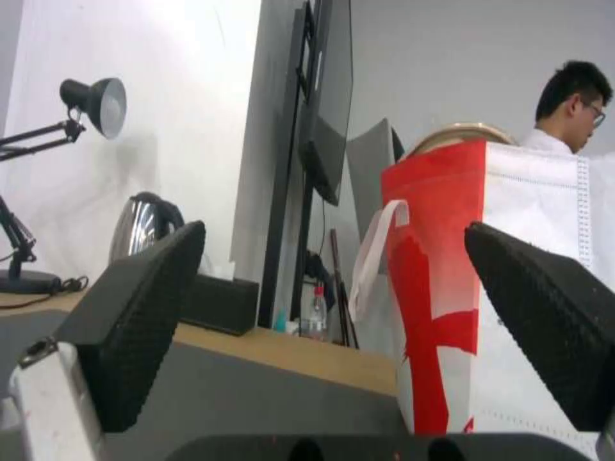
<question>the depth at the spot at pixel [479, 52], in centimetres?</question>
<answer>263.0 centimeters.</answer>
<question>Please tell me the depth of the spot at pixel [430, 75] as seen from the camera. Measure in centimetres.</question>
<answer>269.9 centimeters.</answer>
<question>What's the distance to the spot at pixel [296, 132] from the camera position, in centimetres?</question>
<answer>117.1 centimeters.</answer>
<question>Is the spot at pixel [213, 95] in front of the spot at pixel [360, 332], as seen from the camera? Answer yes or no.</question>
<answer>Yes.</answer>
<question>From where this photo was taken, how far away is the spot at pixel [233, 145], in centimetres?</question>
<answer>93.7 centimeters.</answer>
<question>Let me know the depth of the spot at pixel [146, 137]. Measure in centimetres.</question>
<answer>98.9 centimeters.</answer>
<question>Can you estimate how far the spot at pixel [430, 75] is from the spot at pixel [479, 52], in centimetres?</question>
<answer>41.6 centimeters.</answer>
